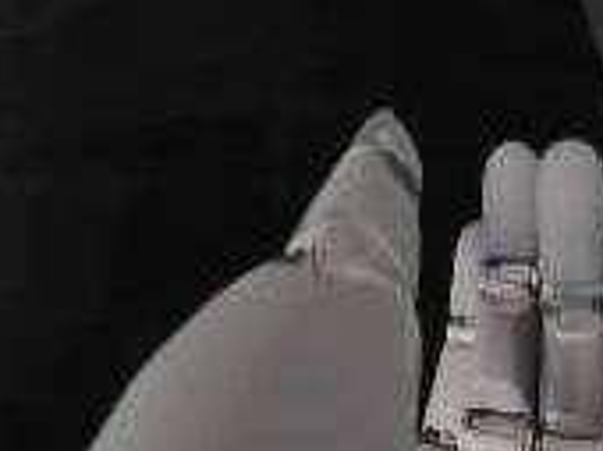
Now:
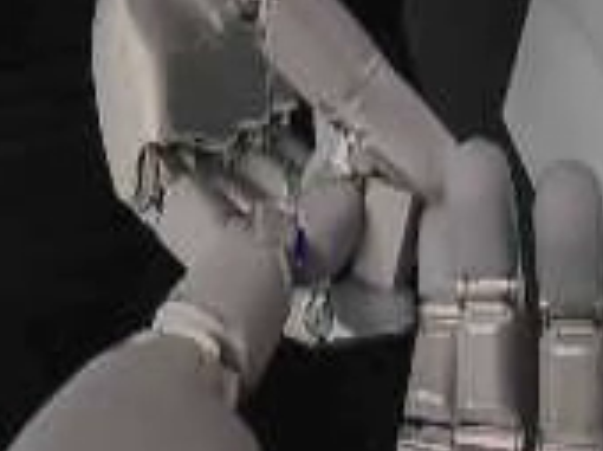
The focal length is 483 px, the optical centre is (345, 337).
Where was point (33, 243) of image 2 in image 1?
[128, 65]
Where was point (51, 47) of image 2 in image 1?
out of view
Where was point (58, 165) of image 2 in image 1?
out of view
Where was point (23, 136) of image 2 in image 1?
out of view
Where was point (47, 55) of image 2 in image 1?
out of view
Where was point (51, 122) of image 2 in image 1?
out of view
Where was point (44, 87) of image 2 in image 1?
out of view
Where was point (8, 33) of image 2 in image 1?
out of view
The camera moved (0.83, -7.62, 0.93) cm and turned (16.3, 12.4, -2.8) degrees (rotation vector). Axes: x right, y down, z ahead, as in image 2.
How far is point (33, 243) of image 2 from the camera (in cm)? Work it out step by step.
In image 1: (128, 65)
Lens distortion: too large to triangulate
Estimated depth ≈ 86.1 cm
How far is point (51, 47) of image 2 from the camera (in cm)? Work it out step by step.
In image 1: out of view, so can't triangulate
Estimated depth ≈ 121.3 cm
